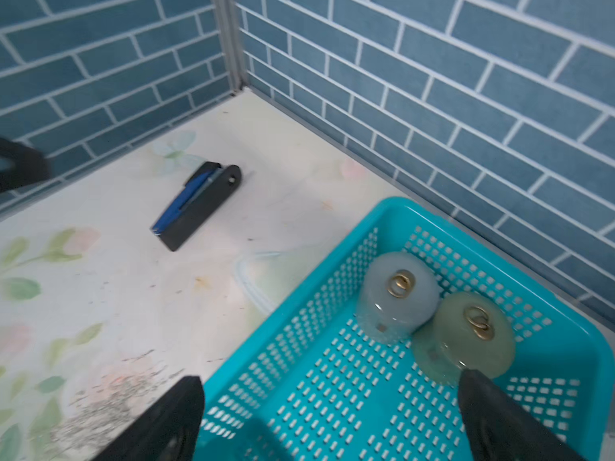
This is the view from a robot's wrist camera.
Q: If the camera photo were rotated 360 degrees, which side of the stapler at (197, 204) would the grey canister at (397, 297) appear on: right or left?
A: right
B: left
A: A
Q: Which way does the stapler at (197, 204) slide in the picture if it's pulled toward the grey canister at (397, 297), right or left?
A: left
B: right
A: B
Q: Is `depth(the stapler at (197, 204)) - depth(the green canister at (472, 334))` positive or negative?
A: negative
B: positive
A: B
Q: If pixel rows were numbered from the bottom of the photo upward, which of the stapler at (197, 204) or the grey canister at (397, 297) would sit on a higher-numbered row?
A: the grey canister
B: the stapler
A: B
